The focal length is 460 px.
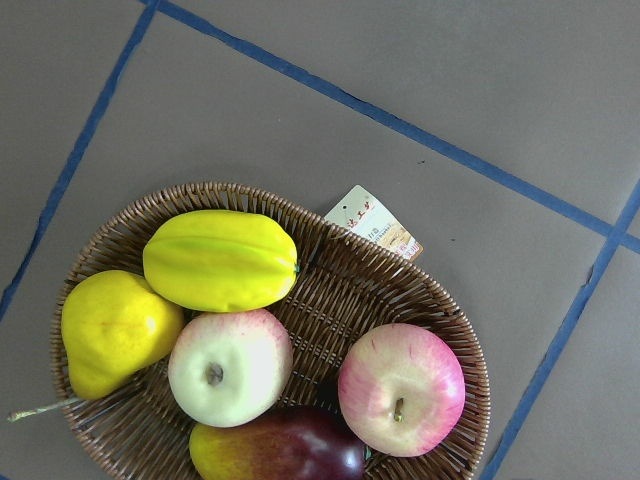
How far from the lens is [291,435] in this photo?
0.996 feet

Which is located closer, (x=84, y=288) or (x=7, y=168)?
(x=84, y=288)

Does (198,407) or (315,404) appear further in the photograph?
(315,404)

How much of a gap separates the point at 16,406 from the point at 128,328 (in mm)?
174

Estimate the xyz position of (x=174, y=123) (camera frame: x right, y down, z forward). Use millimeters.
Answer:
(-115, -90, 362)

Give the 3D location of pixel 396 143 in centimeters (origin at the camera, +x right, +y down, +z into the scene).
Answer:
(5.8, -7.4, 35.8)

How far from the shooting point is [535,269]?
1.175 ft

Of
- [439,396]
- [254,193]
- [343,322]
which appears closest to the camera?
[439,396]

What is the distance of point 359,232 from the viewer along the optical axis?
0.349 metres

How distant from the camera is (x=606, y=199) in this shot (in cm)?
35.5

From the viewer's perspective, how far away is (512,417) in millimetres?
362

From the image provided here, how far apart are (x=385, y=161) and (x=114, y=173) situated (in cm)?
21.3

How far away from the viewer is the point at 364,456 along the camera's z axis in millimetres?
316

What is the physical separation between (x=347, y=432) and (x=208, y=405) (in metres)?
0.095

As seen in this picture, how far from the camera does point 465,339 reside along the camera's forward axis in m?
0.319

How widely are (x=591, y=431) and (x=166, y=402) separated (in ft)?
1.089

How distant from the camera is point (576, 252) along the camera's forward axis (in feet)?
1.171

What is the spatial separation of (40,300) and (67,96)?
163 mm

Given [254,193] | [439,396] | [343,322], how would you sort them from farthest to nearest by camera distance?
[343,322]
[254,193]
[439,396]

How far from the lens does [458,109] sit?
0.356m

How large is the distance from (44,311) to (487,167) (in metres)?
0.367

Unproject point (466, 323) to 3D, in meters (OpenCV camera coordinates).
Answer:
(0.099, 0.058, 0.315)

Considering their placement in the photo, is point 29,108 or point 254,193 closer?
point 254,193
